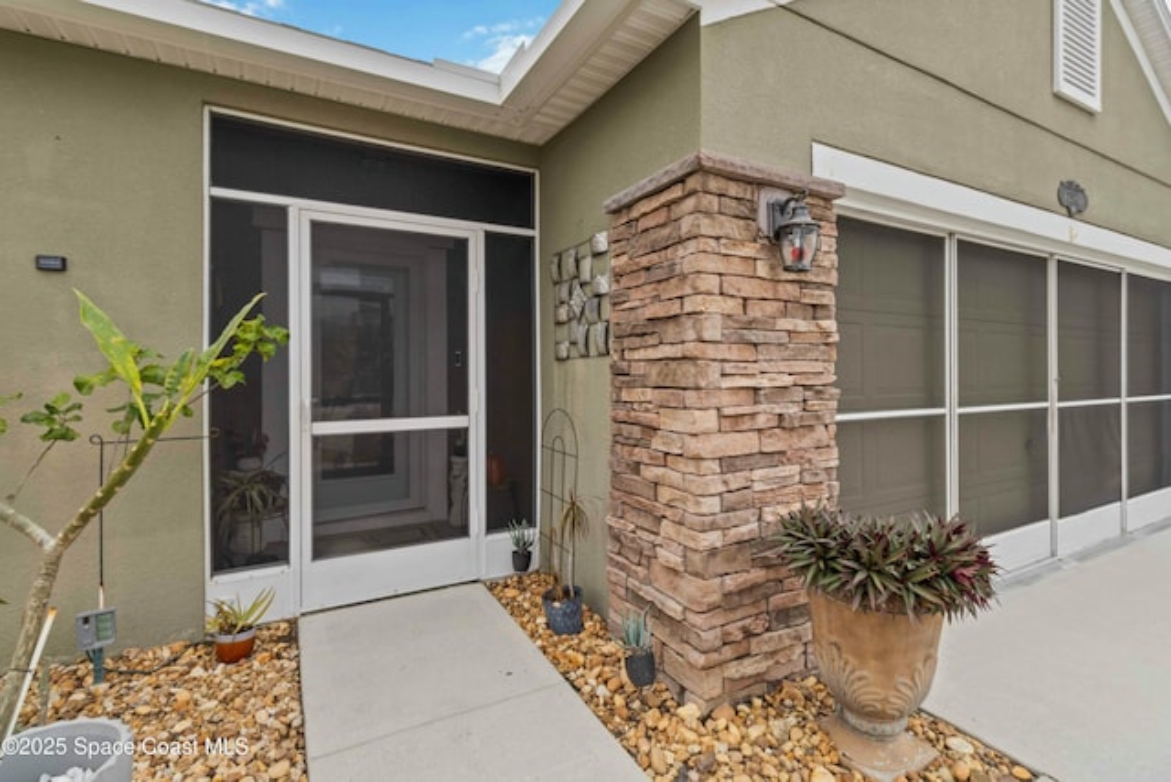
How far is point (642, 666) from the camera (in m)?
2.594
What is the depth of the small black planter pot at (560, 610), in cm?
318.4
